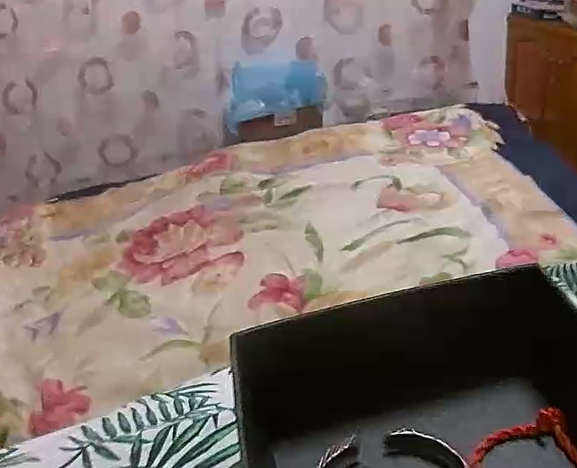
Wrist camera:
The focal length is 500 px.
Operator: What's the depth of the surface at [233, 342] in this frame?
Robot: Approximately 18.0 centimetres.
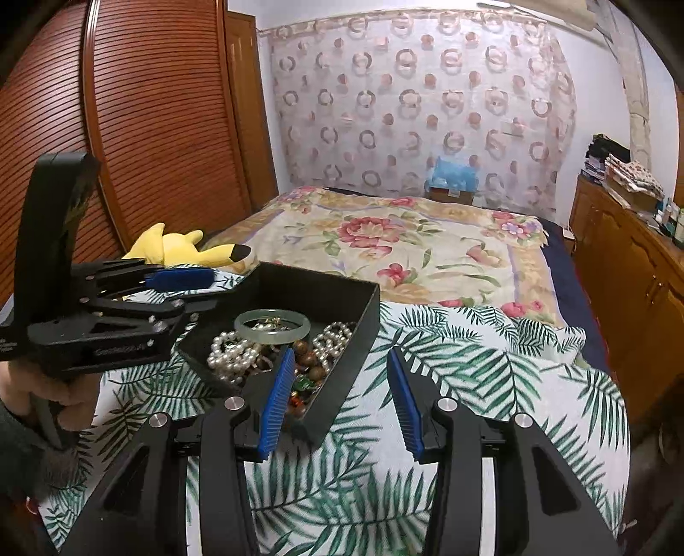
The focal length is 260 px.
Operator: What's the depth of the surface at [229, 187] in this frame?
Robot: Approximately 116.0 centimetres.
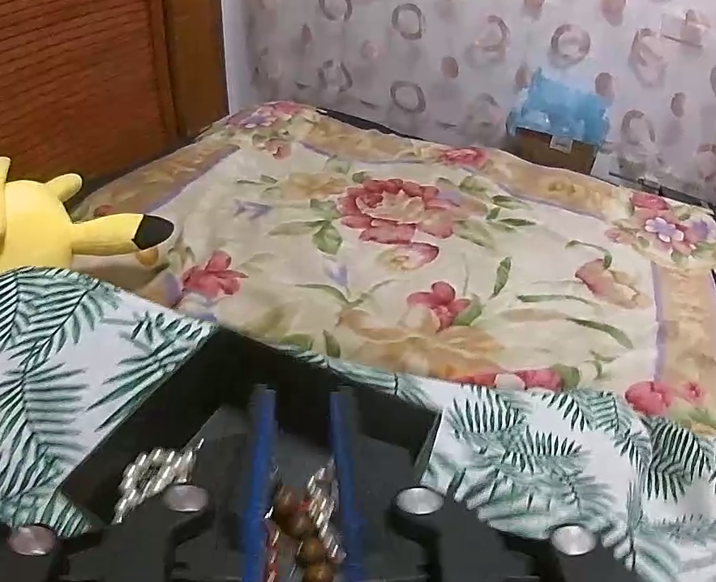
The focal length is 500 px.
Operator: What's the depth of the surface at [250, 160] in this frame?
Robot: Approximately 117.0 centimetres.
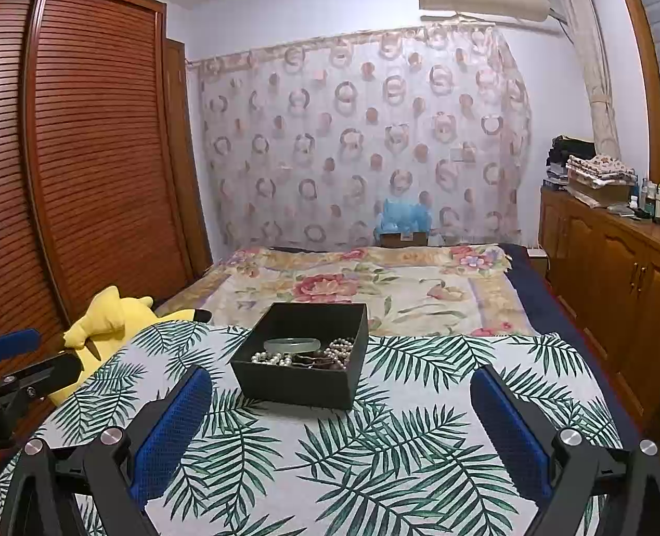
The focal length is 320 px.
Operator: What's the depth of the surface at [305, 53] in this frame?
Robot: Approximately 184.8 centimetres.
